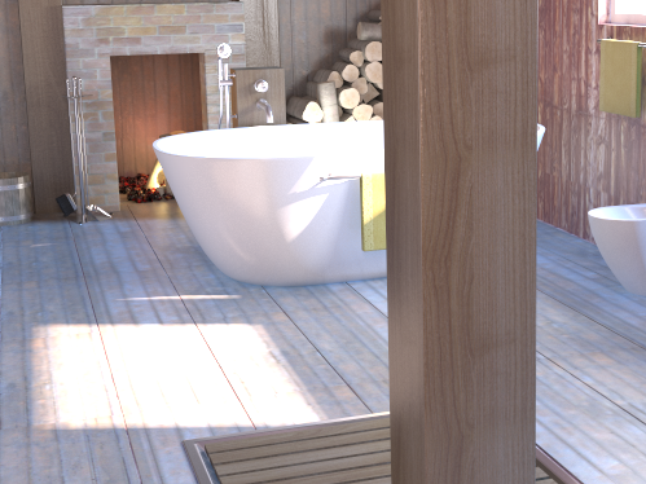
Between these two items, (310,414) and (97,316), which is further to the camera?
(97,316)

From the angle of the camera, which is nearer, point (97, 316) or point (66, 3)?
point (97, 316)

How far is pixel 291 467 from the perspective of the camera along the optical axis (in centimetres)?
337

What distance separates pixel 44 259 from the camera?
6.16m

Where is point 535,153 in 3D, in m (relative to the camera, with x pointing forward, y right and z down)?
(2.36, 0.44, -0.18)

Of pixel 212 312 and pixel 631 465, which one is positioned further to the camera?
pixel 212 312

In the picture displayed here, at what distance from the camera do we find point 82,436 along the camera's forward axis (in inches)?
146

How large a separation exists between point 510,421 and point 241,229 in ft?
9.48

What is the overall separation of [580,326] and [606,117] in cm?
162

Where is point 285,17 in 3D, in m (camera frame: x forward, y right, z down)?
(7.67, -0.25, -1.50)

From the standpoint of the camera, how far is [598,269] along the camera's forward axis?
18.2 ft

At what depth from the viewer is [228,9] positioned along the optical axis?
736cm

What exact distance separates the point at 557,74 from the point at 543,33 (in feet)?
0.98

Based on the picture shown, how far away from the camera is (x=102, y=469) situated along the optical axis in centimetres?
345

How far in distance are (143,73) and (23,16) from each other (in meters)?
1.58

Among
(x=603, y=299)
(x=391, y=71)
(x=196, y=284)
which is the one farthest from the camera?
(x=196, y=284)

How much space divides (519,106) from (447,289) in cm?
40

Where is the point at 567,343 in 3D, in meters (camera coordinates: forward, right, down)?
(4.43, 0.95, 0.40)

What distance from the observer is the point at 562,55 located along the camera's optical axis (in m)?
6.29

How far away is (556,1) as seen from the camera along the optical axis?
6315 mm

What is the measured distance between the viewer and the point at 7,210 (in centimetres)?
707

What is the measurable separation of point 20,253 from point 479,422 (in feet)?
14.3

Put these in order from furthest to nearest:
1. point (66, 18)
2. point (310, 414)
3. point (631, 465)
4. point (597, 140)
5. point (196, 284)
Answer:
point (66, 18)
point (597, 140)
point (196, 284)
point (310, 414)
point (631, 465)
